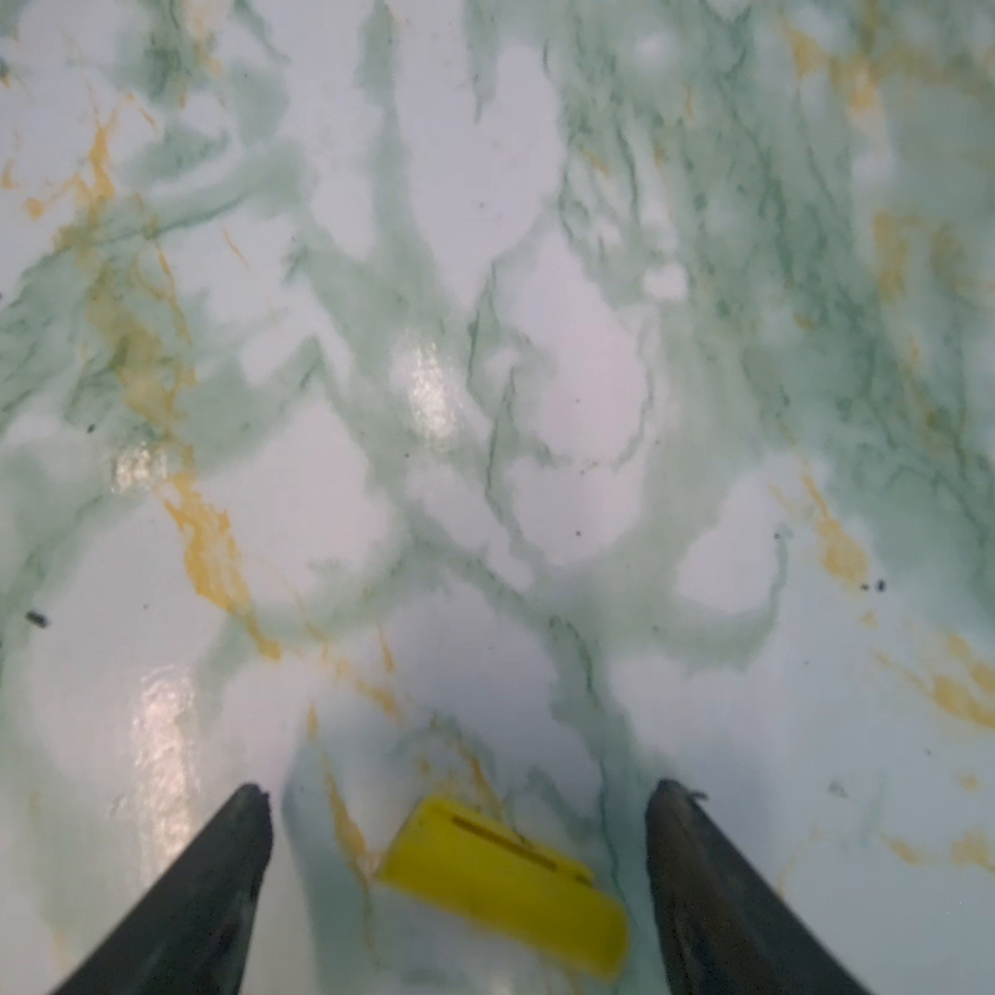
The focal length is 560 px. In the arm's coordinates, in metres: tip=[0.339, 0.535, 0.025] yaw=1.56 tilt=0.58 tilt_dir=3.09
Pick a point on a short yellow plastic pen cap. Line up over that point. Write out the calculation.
Short yellow plastic pen cap: at (504, 881)
Going straight down, the gripper lands at: (444, 807)
Gap right in the image: about 0.010 m
Gap up in the image: about -0.010 m
Image right, in the arm's axes = (cos(yaw), sin(yaw)) = (cos(1.56), sin(1.56)) = (0.011, 1.000)
Image up, in the arm's axes = (-sin(yaw), cos(yaw)) = (-1.000, 0.011)
Move = gap right * image right + gap up * image up = 0.010 * (0.011, 1.000) + (-0.010) * (-1.000, 0.011) = (0.010, 0.010) m
Goal = tip + move = (0.339, 0.535) + (0.010, 0.010) = (0.349, 0.545) m
Distance to move = sqrt(0.010^2 + 0.010^2) = 0.014 m
Lined up before the move (within 0.02 m)? 0.014 < 0.02, so yes
